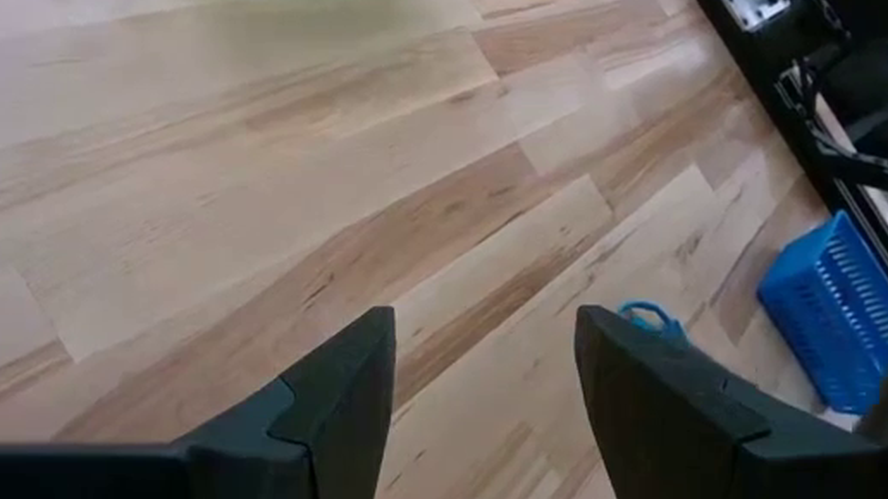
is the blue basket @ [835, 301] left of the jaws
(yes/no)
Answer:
no
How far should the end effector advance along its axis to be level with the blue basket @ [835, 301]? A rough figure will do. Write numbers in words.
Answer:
twenty-nine centimetres
